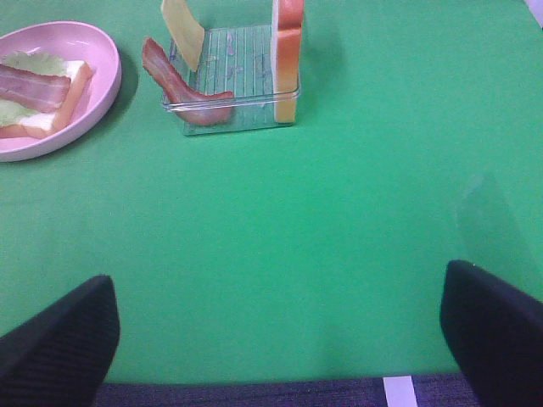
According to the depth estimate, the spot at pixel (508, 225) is 34.8cm from the camera.
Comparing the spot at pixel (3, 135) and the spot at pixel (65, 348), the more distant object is the spot at pixel (3, 135).
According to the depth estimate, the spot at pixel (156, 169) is 41.8cm from the camera.
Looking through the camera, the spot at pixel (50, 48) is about 52.8cm away.
